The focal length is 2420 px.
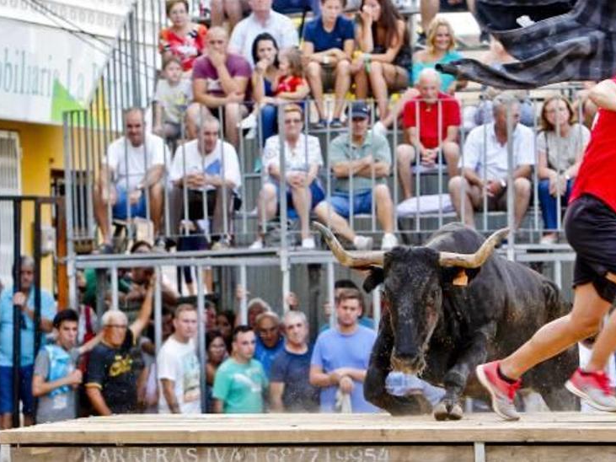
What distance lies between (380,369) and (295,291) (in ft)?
25.6

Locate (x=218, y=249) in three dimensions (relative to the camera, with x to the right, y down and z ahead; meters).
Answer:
(-0.67, 0.14, 18.25)

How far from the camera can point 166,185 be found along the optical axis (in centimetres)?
1834

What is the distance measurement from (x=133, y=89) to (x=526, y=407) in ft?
19.6

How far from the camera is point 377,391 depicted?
39.6ft

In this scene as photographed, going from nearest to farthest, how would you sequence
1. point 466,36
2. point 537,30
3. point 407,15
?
point 537,30 < point 407,15 < point 466,36

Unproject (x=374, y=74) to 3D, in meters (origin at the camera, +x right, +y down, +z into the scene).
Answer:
(0.52, -1.23, 18.95)

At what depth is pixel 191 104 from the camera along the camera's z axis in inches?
744

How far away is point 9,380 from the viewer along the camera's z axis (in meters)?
19.2

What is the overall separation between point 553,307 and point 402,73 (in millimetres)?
5839

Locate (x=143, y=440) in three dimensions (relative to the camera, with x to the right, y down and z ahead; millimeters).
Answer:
(-722, 920, 10609)

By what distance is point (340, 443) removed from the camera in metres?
10.4

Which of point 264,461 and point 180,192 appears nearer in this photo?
point 264,461

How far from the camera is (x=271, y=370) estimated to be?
58.1 ft

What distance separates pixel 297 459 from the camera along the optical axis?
1047 cm

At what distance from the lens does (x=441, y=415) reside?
36.5 feet

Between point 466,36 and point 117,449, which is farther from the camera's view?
point 466,36

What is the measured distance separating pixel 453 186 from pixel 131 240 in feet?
9.11

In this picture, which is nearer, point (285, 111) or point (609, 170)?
point (609, 170)

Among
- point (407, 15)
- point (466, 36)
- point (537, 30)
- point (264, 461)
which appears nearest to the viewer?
point (264, 461)

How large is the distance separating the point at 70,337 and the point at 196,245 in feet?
3.90

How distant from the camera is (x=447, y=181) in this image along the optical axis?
18.0 m

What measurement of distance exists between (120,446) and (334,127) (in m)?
8.03
